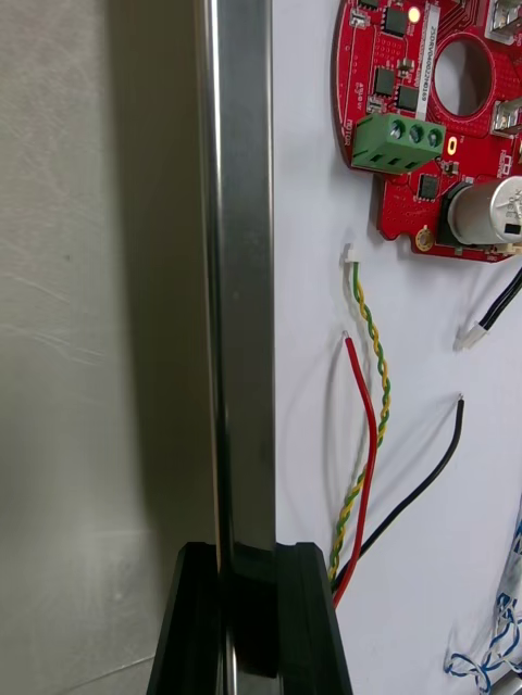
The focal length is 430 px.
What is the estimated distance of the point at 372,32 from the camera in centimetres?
11.2

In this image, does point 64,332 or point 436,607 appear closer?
point 64,332

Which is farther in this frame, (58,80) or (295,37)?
(295,37)

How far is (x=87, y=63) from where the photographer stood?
0.275ft

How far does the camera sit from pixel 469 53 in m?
0.128

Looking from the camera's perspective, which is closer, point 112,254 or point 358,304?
point 112,254

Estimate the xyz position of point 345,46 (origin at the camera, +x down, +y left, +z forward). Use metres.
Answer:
(-0.079, -0.024, 0.111)

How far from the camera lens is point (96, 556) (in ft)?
0.346

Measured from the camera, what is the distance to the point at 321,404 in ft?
0.434

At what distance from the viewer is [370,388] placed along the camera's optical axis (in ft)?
0.449

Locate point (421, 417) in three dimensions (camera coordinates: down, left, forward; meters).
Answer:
(0.025, -0.059, 0.150)

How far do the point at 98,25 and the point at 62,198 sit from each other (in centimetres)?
3.4

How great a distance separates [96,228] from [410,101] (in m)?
0.094

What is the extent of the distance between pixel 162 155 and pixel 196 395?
0.057 metres

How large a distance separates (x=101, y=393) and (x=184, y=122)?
0.209ft

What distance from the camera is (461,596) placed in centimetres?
18.2

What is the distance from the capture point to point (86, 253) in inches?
3.58
